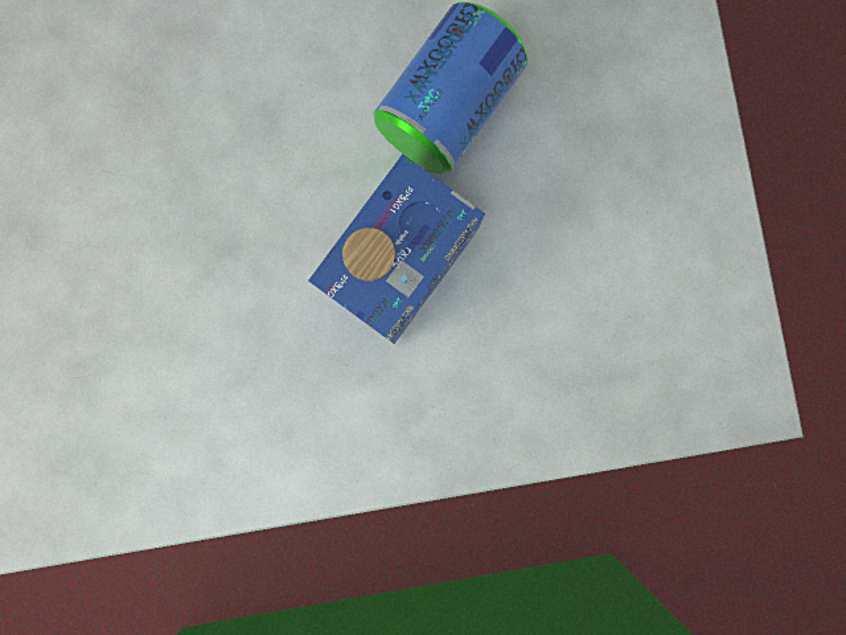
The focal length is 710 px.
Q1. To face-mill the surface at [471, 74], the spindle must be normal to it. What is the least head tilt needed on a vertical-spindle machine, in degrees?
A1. 20

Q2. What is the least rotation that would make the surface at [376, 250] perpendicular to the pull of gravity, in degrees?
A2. 0

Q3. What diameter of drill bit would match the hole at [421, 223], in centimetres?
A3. 3

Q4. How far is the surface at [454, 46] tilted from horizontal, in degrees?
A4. 16

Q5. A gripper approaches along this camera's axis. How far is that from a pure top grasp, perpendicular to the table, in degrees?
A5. 4

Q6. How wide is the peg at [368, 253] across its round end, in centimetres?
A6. 4

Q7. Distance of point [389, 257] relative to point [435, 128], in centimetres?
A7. 10

